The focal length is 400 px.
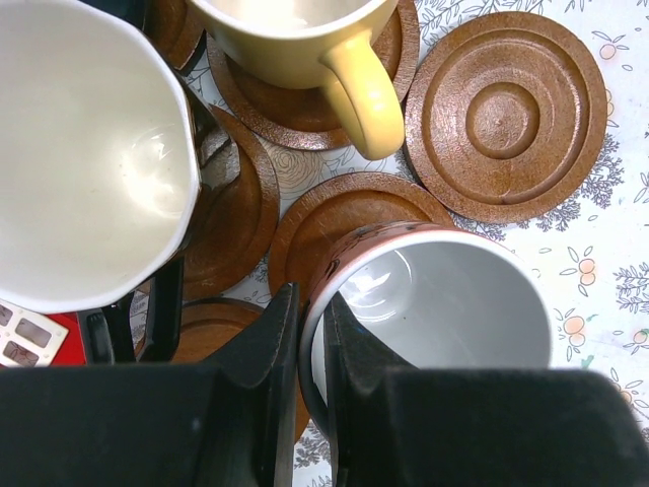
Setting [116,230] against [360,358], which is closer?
[360,358]

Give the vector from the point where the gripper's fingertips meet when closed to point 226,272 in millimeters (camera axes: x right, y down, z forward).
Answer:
(-48, -4, 71)

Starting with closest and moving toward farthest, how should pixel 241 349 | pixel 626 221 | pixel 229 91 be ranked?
1. pixel 241 349
2. pixel 229 91
3. pixel 626 221

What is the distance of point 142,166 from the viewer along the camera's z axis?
20.3cm

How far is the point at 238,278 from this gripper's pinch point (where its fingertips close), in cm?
8.3

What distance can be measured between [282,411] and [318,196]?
149 millimetres

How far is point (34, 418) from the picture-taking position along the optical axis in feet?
0.101

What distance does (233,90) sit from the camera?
20.5 cm

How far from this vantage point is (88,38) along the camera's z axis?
101mm

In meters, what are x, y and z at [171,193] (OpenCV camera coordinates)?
(-0.076, -0.028, 0.209)

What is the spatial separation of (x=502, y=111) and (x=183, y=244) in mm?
186

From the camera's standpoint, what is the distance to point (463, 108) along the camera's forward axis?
0.693 feet

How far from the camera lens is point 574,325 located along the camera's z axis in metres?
0.238

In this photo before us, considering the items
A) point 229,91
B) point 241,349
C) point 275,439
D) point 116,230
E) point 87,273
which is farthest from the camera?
point 229,91

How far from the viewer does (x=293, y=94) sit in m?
0.207

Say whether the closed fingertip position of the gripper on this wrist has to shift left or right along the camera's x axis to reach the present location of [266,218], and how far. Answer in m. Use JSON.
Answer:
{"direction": "left", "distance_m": 0.026}

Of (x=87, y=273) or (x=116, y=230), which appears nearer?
(x=87, y=273)

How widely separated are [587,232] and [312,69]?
0.192 meters

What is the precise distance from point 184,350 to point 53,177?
0.119 metres

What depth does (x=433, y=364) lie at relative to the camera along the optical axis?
0.176 meters

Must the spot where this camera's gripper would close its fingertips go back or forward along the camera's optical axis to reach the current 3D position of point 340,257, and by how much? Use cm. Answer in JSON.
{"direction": "back", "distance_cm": 1.8}

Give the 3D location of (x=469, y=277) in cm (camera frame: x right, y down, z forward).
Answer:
(6.0, 1.2, 15.6)

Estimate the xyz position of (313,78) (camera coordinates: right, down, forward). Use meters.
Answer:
(-0.001, -0.066, 0.156)

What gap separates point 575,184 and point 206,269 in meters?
0.208

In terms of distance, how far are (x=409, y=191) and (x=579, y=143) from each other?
96 millimetres

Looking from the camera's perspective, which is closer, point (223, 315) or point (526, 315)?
point (526, 315)

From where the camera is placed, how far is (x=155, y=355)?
156mm
